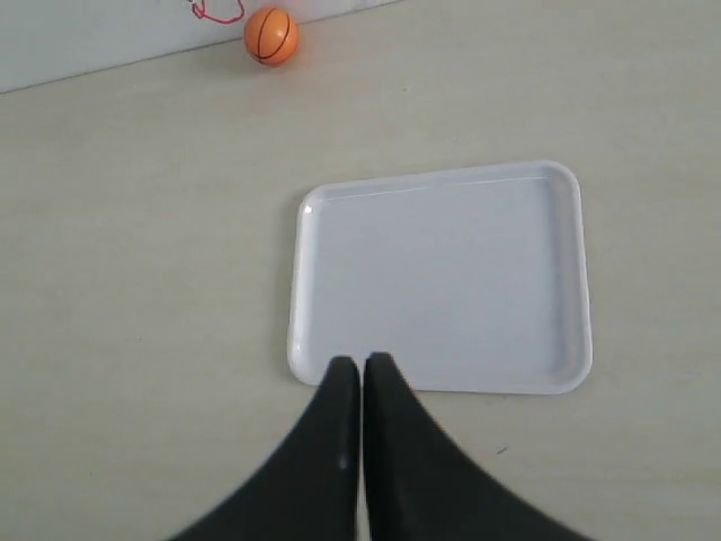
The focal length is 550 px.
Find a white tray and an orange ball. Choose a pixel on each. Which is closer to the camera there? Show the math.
White tray: at (452, 271), depth ~ 49.8 cm
Orange ball: at (272, 28), depth ~ 60.0 cm
Compare the depths: 49.8 < 60.0
Closer to the camera: white tray
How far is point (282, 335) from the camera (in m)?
0.544
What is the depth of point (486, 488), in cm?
7.1
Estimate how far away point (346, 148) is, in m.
0.580
